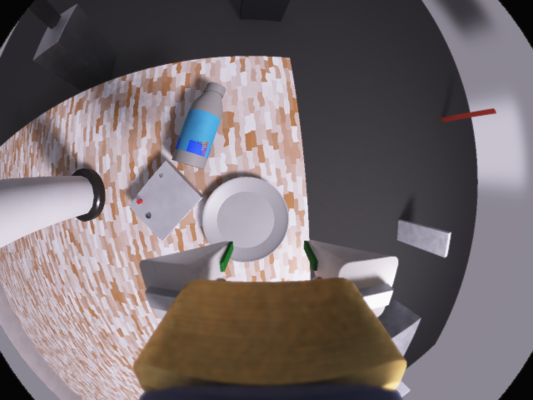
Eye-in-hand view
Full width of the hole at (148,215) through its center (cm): 1.0
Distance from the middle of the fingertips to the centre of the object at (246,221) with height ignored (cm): 1.6
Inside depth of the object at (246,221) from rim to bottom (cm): 0.8
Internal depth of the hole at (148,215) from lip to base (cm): 0.9
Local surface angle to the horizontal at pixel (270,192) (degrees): 22
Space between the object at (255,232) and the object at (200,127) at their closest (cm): 3.2
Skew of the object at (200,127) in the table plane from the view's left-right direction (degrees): 73
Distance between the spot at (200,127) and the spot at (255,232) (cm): 17.4
